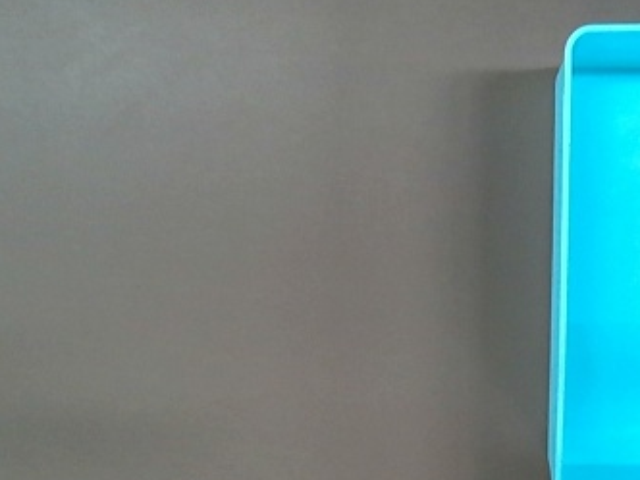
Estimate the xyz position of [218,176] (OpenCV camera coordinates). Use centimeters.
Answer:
(-7.2, -4.5, 57.2)

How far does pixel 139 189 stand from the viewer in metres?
0.582

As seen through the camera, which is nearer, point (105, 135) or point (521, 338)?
point (521, 338)

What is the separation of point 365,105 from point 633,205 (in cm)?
20.8

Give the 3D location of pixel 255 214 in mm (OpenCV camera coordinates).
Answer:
(-46, -17, 570)

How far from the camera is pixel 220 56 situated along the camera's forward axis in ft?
1.849

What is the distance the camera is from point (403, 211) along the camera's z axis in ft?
1.809

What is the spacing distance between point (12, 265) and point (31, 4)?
0.189m

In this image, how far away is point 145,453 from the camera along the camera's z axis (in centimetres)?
60.1

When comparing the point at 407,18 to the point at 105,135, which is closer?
the point at 407,18

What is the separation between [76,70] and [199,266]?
0.164 metres

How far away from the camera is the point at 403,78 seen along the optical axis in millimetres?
543

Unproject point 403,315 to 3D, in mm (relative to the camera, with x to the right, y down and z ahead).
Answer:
(64, 57, 558)

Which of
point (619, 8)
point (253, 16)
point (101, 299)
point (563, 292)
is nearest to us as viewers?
point (563, 292)

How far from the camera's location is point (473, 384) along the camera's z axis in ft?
1.818

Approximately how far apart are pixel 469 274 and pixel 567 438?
15.0 centimetres

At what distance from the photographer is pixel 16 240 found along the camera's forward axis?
1.972ft

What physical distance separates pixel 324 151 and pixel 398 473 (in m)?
0.253

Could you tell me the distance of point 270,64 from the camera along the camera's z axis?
0.558 meters

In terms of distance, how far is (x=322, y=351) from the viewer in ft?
1.872

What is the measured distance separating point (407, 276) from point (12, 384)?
1.054 ft

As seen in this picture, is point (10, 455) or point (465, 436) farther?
point (10, 455)

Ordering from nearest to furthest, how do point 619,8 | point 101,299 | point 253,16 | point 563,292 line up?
point 563,292 → point 619,8 → point 253,16 → point 101,299
